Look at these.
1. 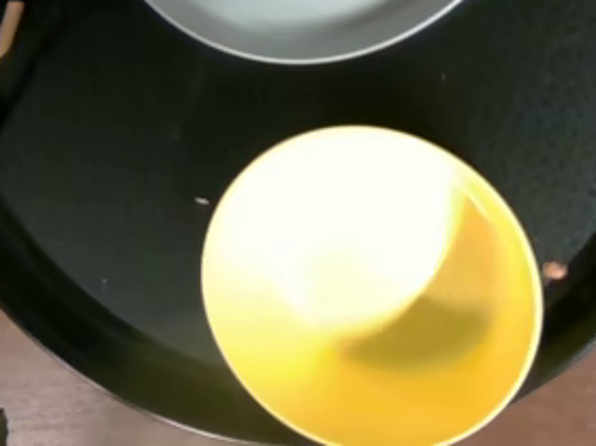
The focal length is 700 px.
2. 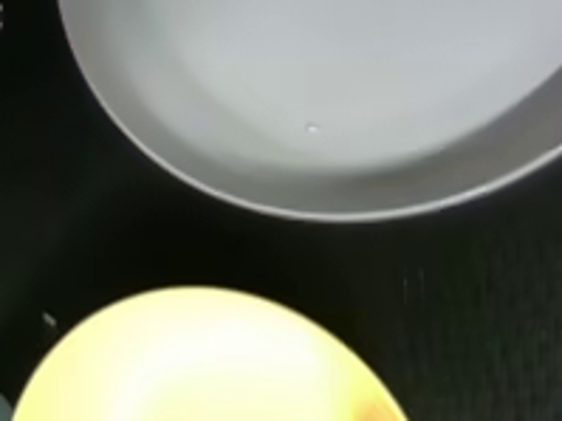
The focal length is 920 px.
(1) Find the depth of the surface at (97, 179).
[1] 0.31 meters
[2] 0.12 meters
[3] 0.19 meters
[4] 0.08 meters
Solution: 1
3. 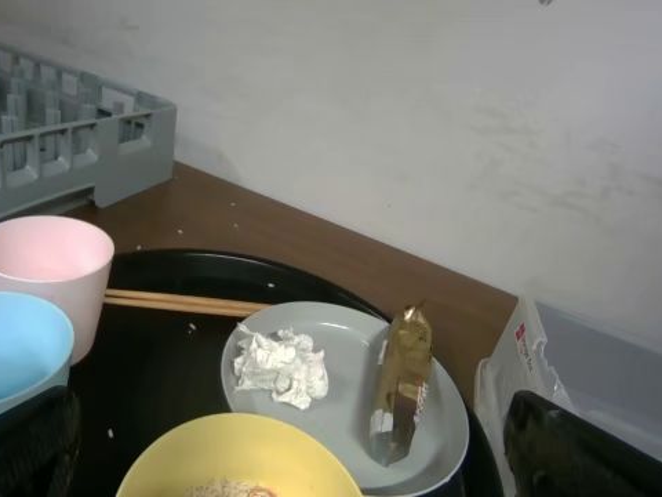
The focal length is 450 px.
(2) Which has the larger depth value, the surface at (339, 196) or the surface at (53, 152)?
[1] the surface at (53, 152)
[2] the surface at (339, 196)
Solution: 2
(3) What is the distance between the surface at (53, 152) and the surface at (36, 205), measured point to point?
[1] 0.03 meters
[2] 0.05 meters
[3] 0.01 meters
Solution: 2
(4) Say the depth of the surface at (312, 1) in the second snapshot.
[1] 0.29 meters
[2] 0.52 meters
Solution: 1
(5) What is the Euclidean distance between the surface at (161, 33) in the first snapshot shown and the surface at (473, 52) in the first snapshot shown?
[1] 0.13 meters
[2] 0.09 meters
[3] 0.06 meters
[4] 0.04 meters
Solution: 1
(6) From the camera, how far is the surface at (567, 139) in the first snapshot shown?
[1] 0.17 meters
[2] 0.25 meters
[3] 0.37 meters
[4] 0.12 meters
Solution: 2
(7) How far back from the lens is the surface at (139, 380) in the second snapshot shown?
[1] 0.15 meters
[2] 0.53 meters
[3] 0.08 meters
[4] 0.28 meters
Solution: 4
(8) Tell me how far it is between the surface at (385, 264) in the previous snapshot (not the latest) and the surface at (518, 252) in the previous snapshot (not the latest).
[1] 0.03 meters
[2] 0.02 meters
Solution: 1
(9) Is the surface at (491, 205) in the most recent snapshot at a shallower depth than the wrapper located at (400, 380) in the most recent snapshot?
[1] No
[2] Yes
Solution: 1
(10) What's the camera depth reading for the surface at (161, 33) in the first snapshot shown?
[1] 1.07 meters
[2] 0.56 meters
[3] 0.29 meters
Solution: 3
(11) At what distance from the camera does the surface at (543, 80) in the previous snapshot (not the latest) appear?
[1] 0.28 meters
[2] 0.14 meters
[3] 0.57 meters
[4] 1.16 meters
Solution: 1
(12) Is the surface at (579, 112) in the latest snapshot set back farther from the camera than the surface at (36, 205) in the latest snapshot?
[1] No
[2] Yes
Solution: 2
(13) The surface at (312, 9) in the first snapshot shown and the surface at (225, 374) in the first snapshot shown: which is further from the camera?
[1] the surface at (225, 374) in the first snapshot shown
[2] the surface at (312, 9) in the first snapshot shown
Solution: 1
